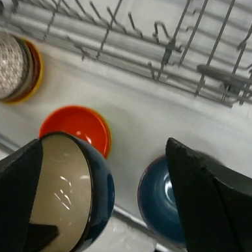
### What lateral correction lines the TCP up with the black-and-cream bowl at pixel (70, 200) (centimeters)? Return JSON. Use signs: + is right.
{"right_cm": -4.0}

### How far is the black-and-cream bowl at pixel (70, 200) beyond where the jaws currently end, along the gripper axis (centimeters)? Return JSON.
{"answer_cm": 2.1}

### How far does the TCP still need to travel forward to reach the level of the orange bowl at pixel (77, 129) (centimeters)? Return JSON.
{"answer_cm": 16.7}

